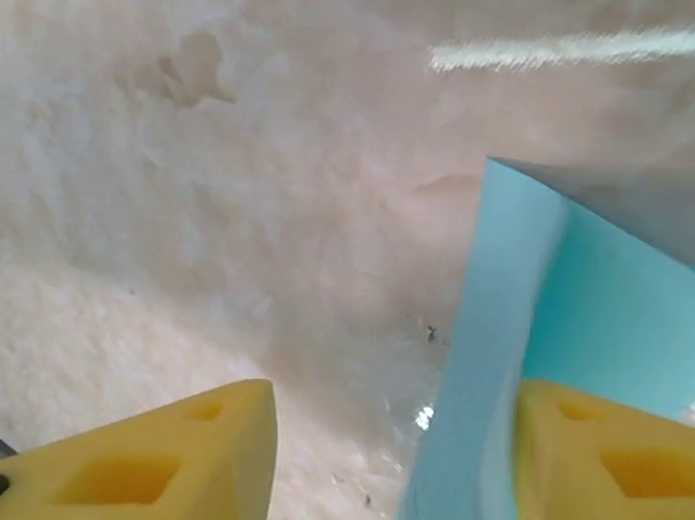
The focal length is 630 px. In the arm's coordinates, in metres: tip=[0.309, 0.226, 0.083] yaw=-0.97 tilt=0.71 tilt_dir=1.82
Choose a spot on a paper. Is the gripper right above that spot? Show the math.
Paper: at (575, 304)
Spot straight below the gripper: (588, 263)
Error right in the picture ~ -0.003 m
Error up in the picture ~ -0.011 m
Picture right, in the arm's axes = (cos(yaw), sin(yaw)) = (cos(-0.97), sin(-0.97)) = (0.565, -0.825)
Picture up, in the arm's axes = (-sin(yaw), cos(yaw)) = (0.825, 0.565)
Move = error right * picture right + error up * picture up = -0.003 * (0.565, -0.825) + (-0.011) * (0.825, 0.565) = (-0.011, -0.004) m
Goal = tip + move = (0.309, 0.226) + (-0.011, -0.004) = (0.298, 0.222) m
Distance to move = sqrt((-0.011)**2 + (-0.004)**2) = 0.012 m
Lined up (within 0.02 m)? 0.012 < 0.02, so yes
